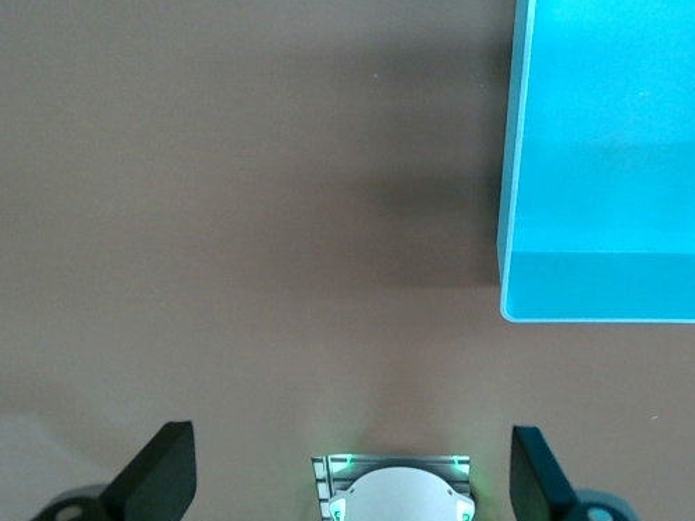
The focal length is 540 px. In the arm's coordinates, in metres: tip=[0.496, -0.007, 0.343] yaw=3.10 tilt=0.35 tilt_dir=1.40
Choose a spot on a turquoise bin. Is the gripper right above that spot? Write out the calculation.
Turquoise bin: at (670, 181)
Going straight down, the gripper lands at: (395, 134)
Error right in the picture ≈ 0.247 m
Error up in the picture ≈ -0.042 m
Picture right, in the arm's axes = (cos(yaw), sin(yaw)) = (cos(3.10), sin(3.10)) = (-0.999, 0.042)
Picture up, in the arm's axes = (-sin(yaw), cos(yaw)) = (-0.042, -0.999)
Move = error right × picture right + error up × picture up = 0.247 × (-0.999, 0.042) + (-0.042) × (-0.042, -0.999) = (-0.245, 0.052) m
Goal = tip + move = (0.496, -0.007) + (-0.245, 0.052) = (0.251, 0.045) m
Distance to move = √((-0.245)² + 0.052²) = 0.250 m
Lined up (within 0.02 m)? 0.250 ≥ 0.02, so no
